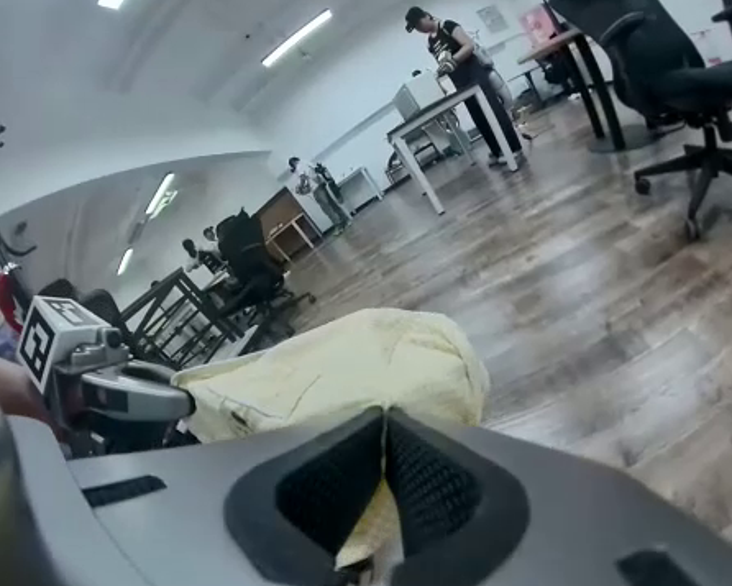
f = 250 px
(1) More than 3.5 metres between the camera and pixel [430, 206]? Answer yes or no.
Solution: No
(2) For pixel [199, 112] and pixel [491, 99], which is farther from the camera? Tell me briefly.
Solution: Probably pixel [199, 112].
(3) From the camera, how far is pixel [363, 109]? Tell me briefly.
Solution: Roughly 4.00 metres from the viewpoint.
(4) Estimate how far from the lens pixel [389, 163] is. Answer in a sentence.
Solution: The depth is 4.33 metres.
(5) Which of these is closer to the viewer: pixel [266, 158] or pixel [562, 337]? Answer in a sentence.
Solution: The nearer one is pixel [562, 337].
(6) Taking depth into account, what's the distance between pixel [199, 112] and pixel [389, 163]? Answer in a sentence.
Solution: I get 3.36 metres.
